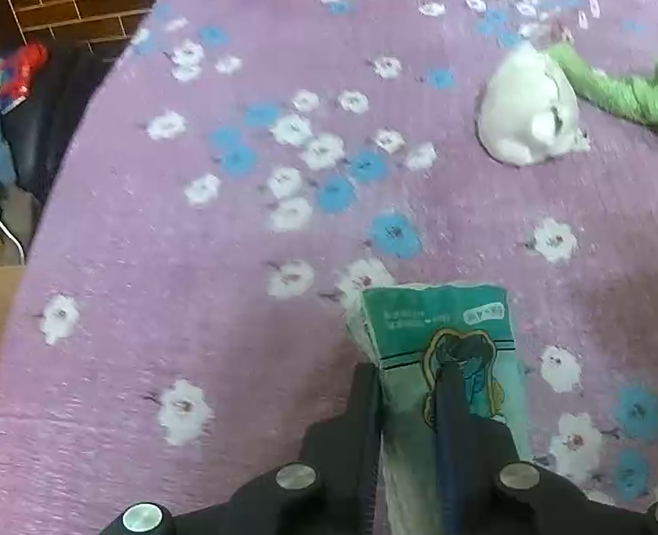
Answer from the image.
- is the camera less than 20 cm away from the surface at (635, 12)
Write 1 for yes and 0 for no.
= 0
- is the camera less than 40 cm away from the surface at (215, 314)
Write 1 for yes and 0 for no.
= 1
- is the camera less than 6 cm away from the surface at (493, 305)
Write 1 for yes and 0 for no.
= 0
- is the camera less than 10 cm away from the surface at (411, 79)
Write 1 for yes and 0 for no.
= 0
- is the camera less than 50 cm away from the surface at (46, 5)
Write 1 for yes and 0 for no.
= 0
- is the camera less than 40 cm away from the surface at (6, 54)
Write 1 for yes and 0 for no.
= 0
